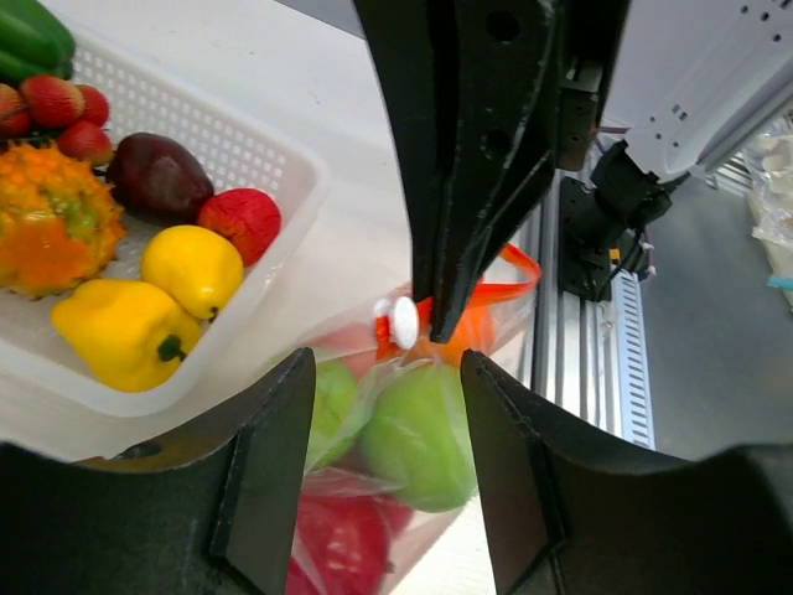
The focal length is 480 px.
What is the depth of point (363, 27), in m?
0.122
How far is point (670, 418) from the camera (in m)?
0.523
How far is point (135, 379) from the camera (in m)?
0.329
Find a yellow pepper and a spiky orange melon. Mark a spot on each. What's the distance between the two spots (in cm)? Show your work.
Yellow pepper: pixel (128, 329), depth: about 31.9 cm
Spiky orange melon: pixel (62, 229), depth: about 31.6 cm
Difference across the image: about 7.8 cm
Depth difference = 31.9 - 31.6 = 0.3 cm
Distance = sqrt(difference across the image^2 + depth difference^2) = sqrt(7.8^2 + 0.3^2) = 7.8 cm
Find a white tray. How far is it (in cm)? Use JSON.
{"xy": [240, 151], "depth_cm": 42.8}
